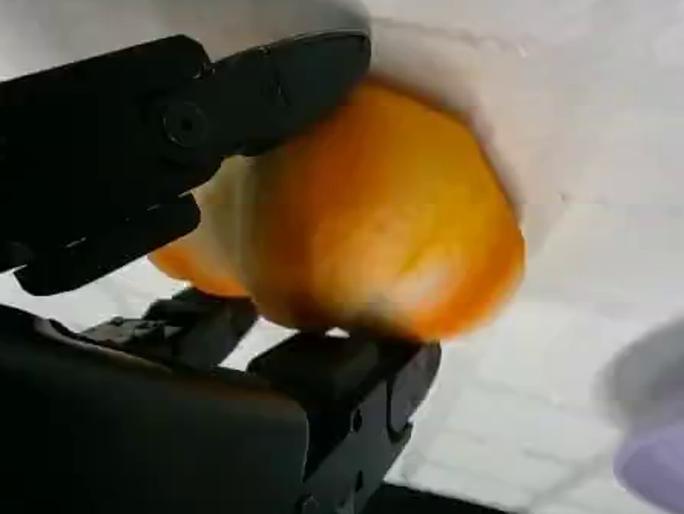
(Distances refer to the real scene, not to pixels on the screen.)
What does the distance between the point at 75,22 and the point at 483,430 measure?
26.6cm

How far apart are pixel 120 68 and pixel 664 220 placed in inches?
5.00

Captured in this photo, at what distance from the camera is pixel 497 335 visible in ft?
0.727

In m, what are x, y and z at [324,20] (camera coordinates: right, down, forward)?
(-0.004, -0.048, 0.121)

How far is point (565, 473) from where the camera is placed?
0.337 meters

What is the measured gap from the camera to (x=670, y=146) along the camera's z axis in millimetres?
126

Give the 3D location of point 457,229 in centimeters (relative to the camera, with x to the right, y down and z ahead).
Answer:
(2.2, -0.5, 11.3)

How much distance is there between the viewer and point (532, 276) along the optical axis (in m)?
0.182

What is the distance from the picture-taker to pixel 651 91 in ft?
0.380

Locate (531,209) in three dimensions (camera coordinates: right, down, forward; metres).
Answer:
(0.048, -0.012, 0.155)

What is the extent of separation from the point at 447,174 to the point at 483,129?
0.104 ft

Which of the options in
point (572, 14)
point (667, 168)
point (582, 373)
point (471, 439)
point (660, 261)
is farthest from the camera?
point (471, 439)

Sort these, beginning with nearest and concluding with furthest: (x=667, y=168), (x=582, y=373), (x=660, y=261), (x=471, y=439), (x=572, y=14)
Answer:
1. (x=572, y=14)
2. (x=667, y=168)
3. (x=660, y=261)
4. (x=582, y=373)
5. (x=471, y=439)

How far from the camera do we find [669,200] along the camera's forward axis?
13.9cm

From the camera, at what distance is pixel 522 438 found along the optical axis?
1.012 ft

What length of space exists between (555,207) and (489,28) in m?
0.056

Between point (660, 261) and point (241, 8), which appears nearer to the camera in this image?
point (241, 8)

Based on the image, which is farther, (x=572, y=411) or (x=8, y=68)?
(x=572, y=411)

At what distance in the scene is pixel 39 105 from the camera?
0.069 m

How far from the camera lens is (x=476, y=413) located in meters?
0.296

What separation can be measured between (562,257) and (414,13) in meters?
0.086

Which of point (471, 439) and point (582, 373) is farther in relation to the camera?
point (471, 439)
